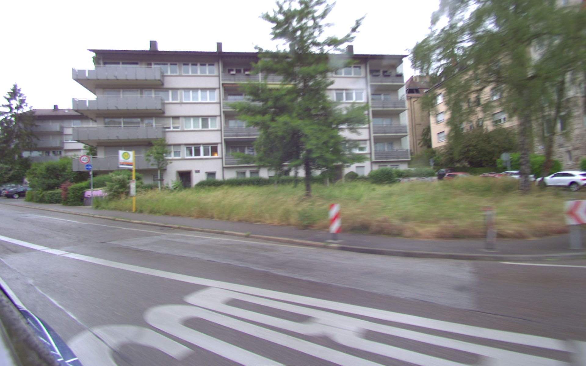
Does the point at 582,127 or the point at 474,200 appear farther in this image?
the point at 582,127

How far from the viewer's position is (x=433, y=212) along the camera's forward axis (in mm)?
9666

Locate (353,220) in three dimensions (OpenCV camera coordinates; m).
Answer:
(1.94, 1.13, 9.07)

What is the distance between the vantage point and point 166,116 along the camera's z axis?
1221 inches

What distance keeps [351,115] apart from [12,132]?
6207 cm

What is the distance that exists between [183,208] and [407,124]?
91.6ft

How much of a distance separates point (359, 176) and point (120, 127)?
78.7 feet

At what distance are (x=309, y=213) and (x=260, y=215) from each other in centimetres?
227

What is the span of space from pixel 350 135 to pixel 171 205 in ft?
30.9

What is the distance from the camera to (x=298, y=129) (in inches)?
551

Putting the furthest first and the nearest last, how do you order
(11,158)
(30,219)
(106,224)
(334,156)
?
(11,158) > (334,156) > (30,219) > (106,224)

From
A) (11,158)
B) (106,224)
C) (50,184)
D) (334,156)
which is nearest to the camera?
(106,224)

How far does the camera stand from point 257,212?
38.2ft

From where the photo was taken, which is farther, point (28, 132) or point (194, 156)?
point (28, 132)

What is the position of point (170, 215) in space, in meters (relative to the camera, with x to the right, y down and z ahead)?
(-4.72, 1.28, 12.16)

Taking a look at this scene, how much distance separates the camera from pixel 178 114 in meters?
31.2

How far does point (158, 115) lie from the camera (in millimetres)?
30910

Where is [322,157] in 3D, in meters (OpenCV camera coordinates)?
(1.48, -1.03, 13.39)

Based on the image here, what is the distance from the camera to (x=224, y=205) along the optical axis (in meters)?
13.0

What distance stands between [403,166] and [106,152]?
100 ft

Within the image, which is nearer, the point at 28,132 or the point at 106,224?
the point at 106,224

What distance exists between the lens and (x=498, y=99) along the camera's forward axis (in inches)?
499

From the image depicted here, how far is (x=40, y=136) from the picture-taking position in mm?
54366
